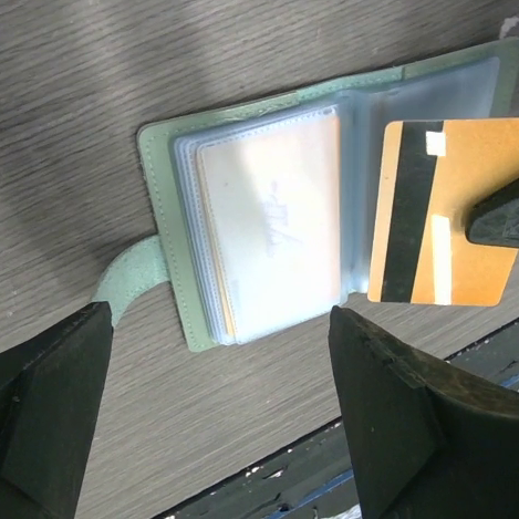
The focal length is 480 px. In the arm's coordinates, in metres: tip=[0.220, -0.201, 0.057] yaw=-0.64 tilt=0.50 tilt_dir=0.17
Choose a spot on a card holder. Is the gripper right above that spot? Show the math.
Card holder: pixel (260, 167)
Spot straight below the gripper: (181, 255)
Error right in the image ≈ 0.028 m
Error up in the image ≈ 0.032 m
Image right, in the arm's axes = (cos(yaw), sin(yaw)) = (cos(-0.64), sin(-0.64)) = (0.802, -0.597)
Image up, in the arm's axes = (-sin(yaw), cos(yaw)) = (0.597, 0.802)
Move = error right × image right + error up × image up = 0.028 × (0.802, -0.597) + 0.032 × (0.597, 0.802) = (0.042, 0.009) m
Target = tip + move = (0.220, -0.201) + (0.042, 0.009) = (0.262, -0.192) m
Distance to move = √(0.042² + 0.009²) = 0.043 m
Lined up (within 0.02 m)? 0.043 ≥ 0.02, so no
